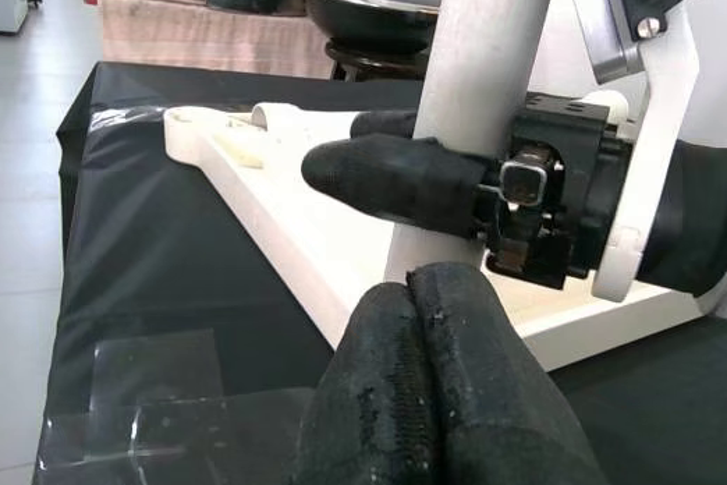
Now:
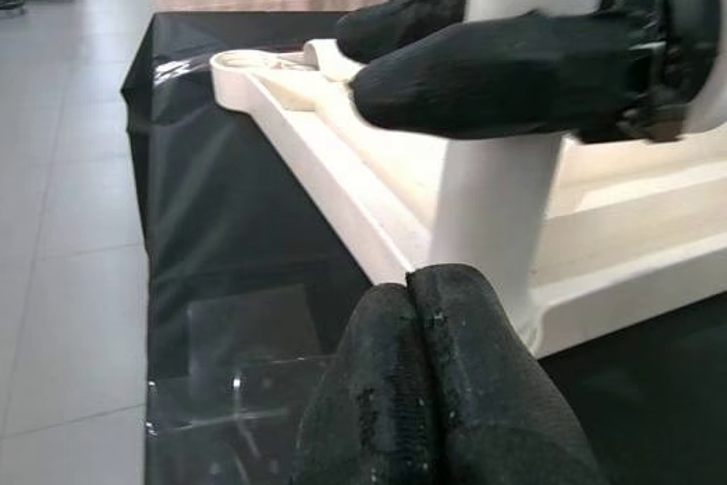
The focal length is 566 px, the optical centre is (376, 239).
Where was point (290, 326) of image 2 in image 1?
[195, 369]
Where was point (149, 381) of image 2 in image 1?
[46, 419]
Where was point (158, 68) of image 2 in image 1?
[95, 115]
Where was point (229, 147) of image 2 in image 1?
[159, 195]
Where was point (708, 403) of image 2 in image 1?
hidden
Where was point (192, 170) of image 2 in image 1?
[117, 215]
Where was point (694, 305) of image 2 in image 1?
[575, 365]
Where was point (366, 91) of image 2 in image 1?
moved
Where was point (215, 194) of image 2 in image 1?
[137, 239]
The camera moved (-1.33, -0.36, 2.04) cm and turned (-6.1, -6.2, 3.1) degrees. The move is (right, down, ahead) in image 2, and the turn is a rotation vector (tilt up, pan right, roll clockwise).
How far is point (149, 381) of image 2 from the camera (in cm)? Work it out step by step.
Same point in image 1: (46, 419)
Lens distortion: small
Corrected for the turn = (46, 419) rotated by (6.1, 6.2, -3.1) degrees = (139, 361)
Disparity in y = 361 - 381 = -20 px
Pixels from centre = 361 - 239 = 122 px
Depth = (focal length × move down - pixels from centre × move ahead) / disparity = (566 × (-0.36) - 122 × 2.04) / (-20) = (-203.76 - 248.88) / (-20) = -452.64 / (-20) = 22.6 cm
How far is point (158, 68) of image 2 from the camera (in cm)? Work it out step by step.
Same point in image 1: (95, 115)
Lens distortion: small
Corrected for the turn = (95, 115) rotated by (6.1, 6.2, -3.1) degrees = (154, 71)
Disparity in x = 154 - 158 = -4 px, too small to triangulate
Estimated depth ≈ 47.9 cm
